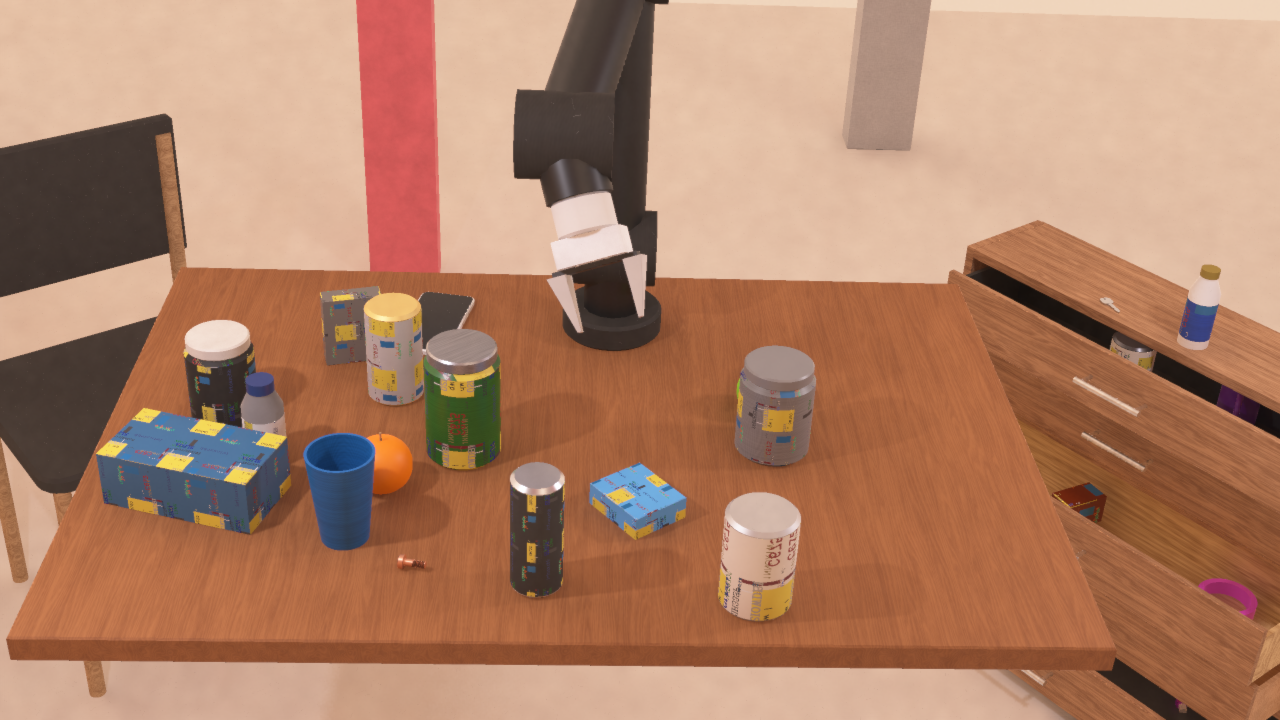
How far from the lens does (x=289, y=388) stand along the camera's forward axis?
1894 mm

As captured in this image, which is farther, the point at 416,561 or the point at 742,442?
the point at 742,442

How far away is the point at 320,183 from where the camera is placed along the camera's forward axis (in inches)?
179.29

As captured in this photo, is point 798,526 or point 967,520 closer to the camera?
point 798,526

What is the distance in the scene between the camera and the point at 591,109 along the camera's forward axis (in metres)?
1.671

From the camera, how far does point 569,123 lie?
5.463 feet

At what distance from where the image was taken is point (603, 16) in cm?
174.4

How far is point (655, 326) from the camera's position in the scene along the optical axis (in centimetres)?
201.7

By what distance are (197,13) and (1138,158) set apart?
10.984 ft

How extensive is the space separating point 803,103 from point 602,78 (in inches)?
142.58

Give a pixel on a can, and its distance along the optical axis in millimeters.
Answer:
(536,529), 1529 millimeters

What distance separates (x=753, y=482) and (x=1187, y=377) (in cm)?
125.3

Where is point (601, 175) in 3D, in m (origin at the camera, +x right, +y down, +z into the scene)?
(-0.041, -0.198, 1.687)

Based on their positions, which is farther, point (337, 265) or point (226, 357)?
point (337, 265)

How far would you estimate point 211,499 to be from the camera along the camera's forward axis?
163.5 cm

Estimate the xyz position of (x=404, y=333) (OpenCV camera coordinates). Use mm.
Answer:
(-272, -31, 1818)

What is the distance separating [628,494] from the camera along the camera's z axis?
1.689 m

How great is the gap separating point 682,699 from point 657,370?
100.5 centimetres
